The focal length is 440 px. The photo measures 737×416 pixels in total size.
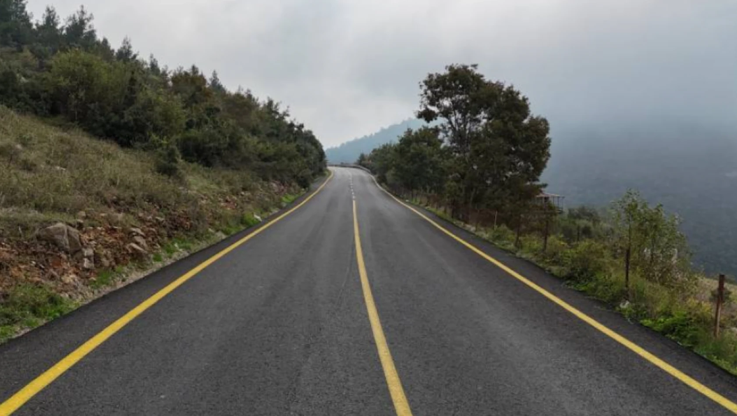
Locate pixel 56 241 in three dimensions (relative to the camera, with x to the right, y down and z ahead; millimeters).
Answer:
(-5025, 547, 7145)

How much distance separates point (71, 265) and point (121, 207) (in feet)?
11.3

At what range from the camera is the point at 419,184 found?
157 feet

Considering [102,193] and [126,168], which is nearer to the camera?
[102,193]

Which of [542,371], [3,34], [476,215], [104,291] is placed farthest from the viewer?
[3,34]

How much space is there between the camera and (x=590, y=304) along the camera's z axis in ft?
23.7

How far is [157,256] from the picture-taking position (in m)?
9.20

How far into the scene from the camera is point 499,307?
6.77m

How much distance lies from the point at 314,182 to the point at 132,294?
51798 millimetres

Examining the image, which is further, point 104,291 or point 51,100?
point 51,100

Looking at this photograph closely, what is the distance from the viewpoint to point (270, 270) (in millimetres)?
8797

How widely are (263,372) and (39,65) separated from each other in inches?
2040

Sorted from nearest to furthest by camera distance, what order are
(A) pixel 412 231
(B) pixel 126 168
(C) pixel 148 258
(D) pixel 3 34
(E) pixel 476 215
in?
(C) pixel 148 258, (B) pixel 126 168, (A) pixel 412 231, (E) pixel 476 215, (D) pixel 3 34

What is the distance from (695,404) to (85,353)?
5.85m

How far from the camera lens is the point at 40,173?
9852 millimetres

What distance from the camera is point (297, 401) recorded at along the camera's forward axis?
3.73m

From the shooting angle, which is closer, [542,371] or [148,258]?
[542,371]

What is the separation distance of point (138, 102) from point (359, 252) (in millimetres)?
14556

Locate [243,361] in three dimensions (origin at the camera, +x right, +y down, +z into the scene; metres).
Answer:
(-1.27, 1.56, 4.51)

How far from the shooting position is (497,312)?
6488 millimetres

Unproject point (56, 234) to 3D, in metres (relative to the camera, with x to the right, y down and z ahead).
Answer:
(-5.08, 0.42, 7.21)

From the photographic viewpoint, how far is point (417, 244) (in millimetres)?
13242

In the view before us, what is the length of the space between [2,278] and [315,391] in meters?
4.76
